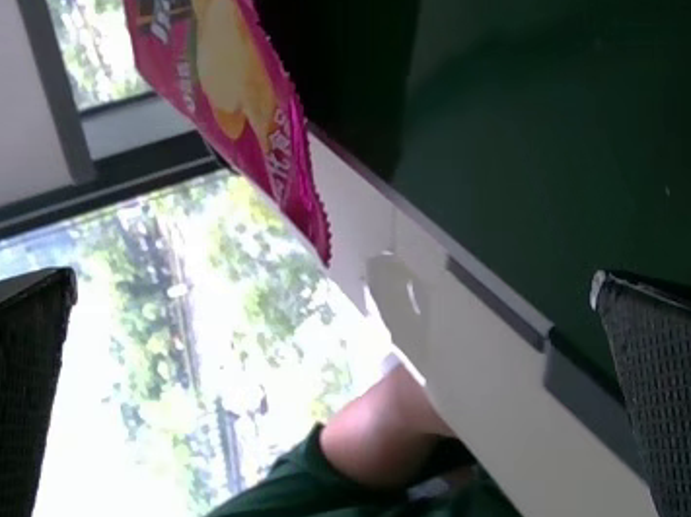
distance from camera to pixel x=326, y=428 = 82.8 centimeters
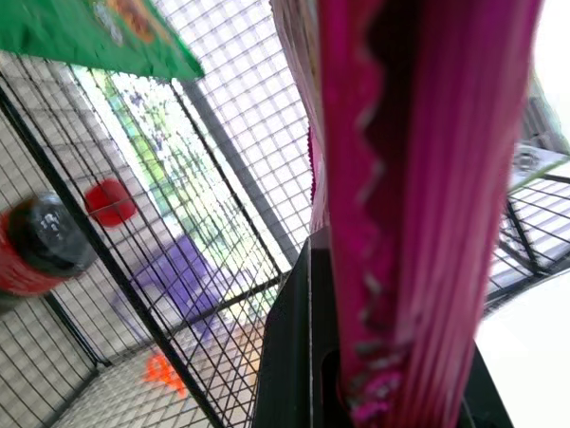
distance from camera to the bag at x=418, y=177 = 4.0 centimeters
